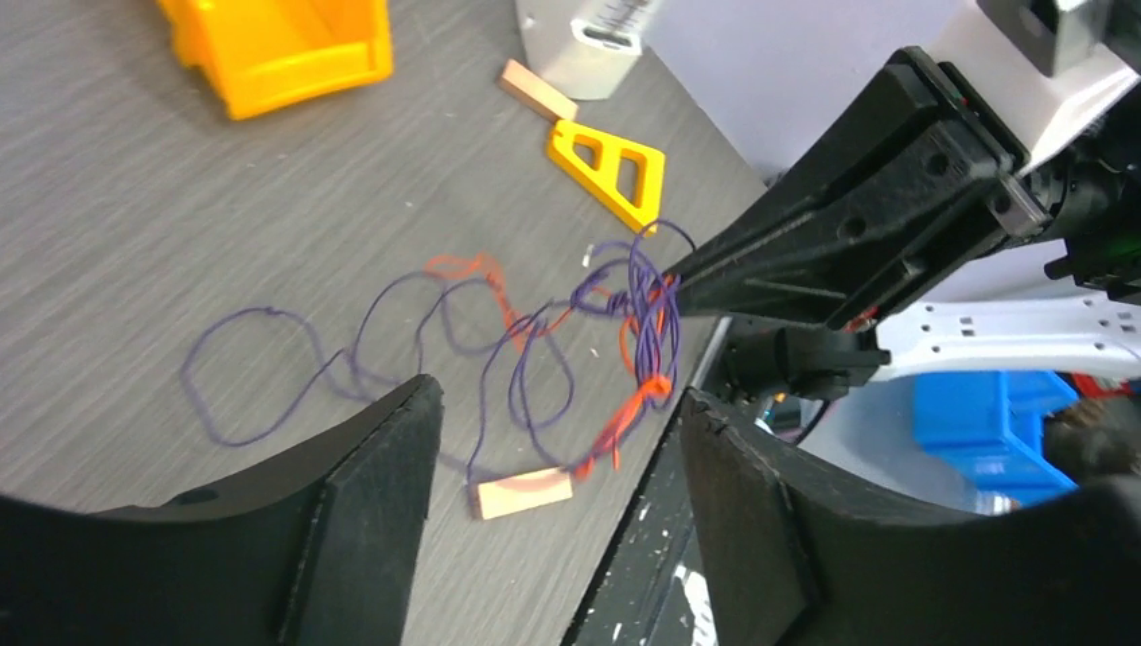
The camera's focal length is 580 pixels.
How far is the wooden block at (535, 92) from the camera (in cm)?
51.2
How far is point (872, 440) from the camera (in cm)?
70.7
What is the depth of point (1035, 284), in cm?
68.2
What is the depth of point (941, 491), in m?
0.765
